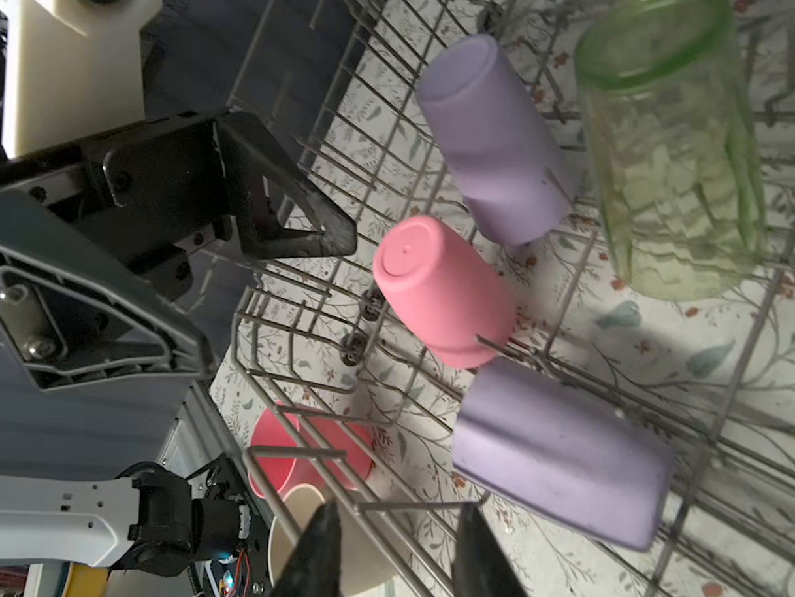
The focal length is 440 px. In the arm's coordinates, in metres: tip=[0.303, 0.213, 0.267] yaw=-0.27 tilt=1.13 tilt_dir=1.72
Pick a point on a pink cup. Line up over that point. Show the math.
Pink cup: pixel (447, 294)
Spot straight below the gripper: (636, 536)
Gap right in the picture ≈ -0.073 m
Gap up in the picture ≈ 0.127 m
Picture right, in the arm's axes = (cos(yaw), sin(yaw)) = (cos(-0.27), sin(-0.27)) = (0.964, -0.267)
Picture up, in the arm's axes = (-sin(yaw), cos(yaw)) = (0.267, 0.964)
Move = gap right × picture right + gap up × picture up = -0.073 × (0.964, -0.267) + 0.127 × (0.267, 0.964) = (-0.036, 0.142) m
Goal = tip + move = (0.303, 0.213) + (-0.036, 0.142) = (0.267, 0.355) m
Distance to move = √((-0.036)² + 0.142²) = 0.146 m
Lined up to begin with (within 0.02 m)? 0.146 ≥ 0.02, so no
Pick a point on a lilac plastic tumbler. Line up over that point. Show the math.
Lilac plastic tumbler: pixel (491, 133)
Spot straight below the gripper: (636, 536)
Gap right in the picture ≈ -0.019 m
Gap up in the picture ≈ 0.208 m
Picture right, in the arm's axes = (cos(yaw), sin(yaw)) = (cos(-0.27), sin(-0.27)) = (0.964, -0.267)
Picture up, in the arm's axes = (-sin(yaw), cos(yaw)) = (0.267, 0.964)
Move = gap right × picture right + gap up × picture up = -0.019 × (0.964, -0.267) + 0.208 × (0.267, 0.964) = (0.037, 0.206) m
Goal = tip + move = (0.303, 0.213) + (0.037, 0.206) = (0.340, 0.419) m
Distance to move = √(0.037² + 0.206²) = 0.209 m
Lined up to begin with (within 0.02 m)? 0.209 ≥ 0.02, so no
